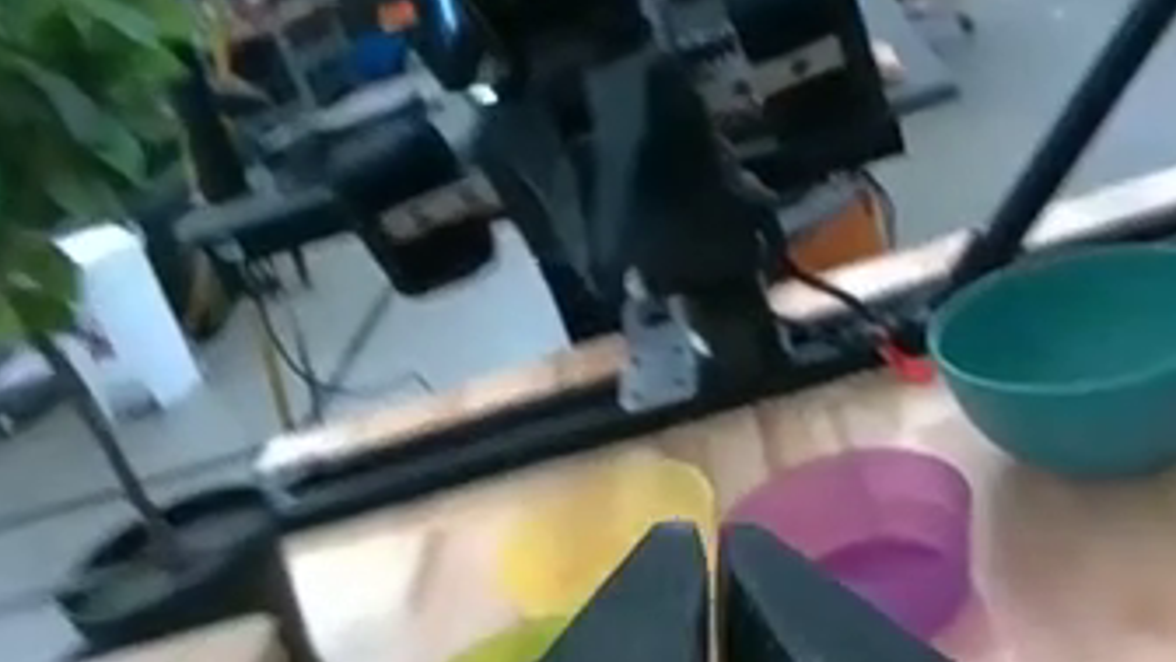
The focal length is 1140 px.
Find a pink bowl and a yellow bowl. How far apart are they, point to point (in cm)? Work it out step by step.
Pink bowl: pixel (869, 506), depth ≈ 56.9 cm
Yellow bowl: pixel (589, 520), depth ≈ 67.8 cm
Difference in the image plane ≈ 14.3 cm
Depth difference = 67.8 - 56.9 = 10.9 cm
Straight-line distance = sqrt(difference in the image plane^2 + depth difference^2) = sqrt(14.3^2 + 10.9^2) = 18.0 cm
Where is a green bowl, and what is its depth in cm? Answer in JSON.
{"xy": [1090, 345], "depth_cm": 60.8}
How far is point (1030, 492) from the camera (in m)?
0.565
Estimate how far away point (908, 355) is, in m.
0.729
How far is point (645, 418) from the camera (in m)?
0.752
